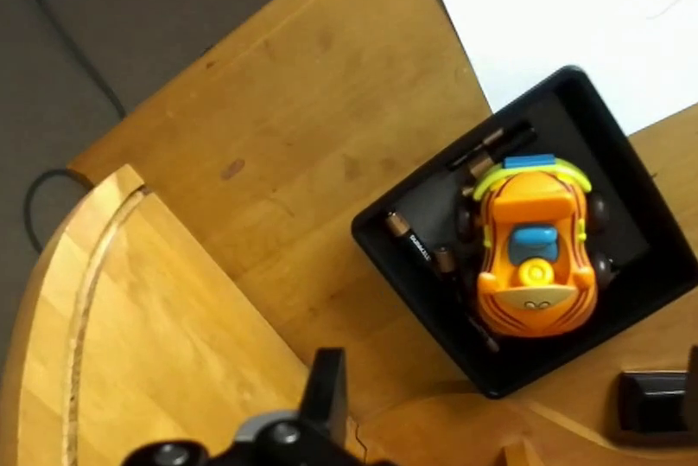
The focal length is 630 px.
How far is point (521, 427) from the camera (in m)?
0.53
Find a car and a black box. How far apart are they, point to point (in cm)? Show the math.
Car: pixel (537, 283), depth: about 39.7 cm
Black box: pixel (641, 239), depth: about 45.1 cm
Difference across the image: about 9.1 cm
Depth difference = 45.1 - 39.7 = 5.4 cm
Distance = sqrt(difference across the image^2 + depth difference^2) = sqrt(9.1^2 + 5.4^2) = 10.6 cm
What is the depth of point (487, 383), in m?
0.46
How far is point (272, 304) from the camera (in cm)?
48.9
